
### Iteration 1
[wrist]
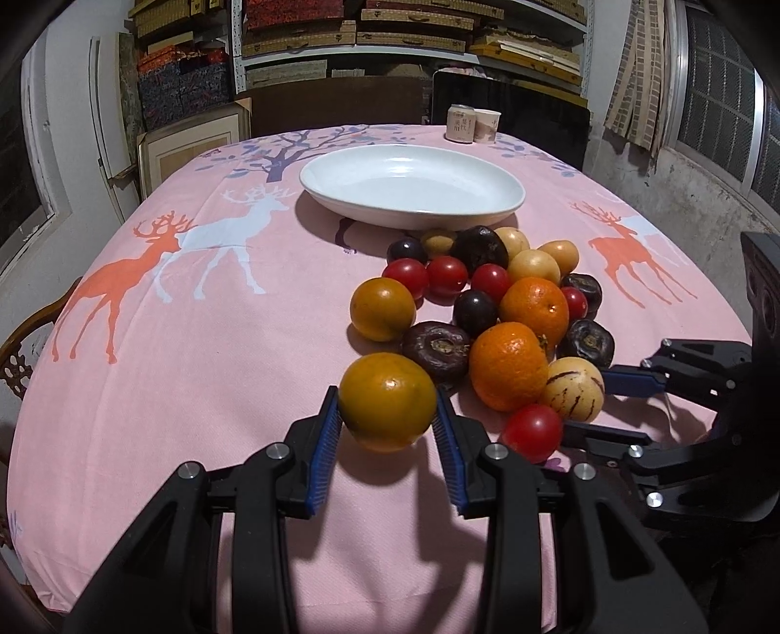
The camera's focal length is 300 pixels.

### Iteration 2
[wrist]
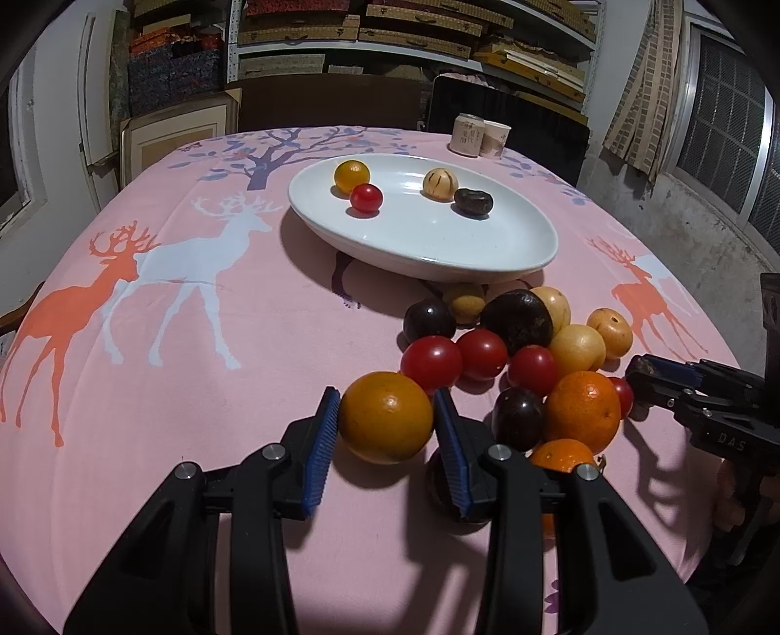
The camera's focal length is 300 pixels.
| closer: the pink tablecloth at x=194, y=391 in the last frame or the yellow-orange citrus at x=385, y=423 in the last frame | The yellow-orange citrus. |
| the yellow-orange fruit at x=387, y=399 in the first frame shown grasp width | 4cm. |
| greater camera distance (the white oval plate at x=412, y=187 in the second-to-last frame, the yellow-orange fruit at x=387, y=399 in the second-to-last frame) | The white oval plate. |
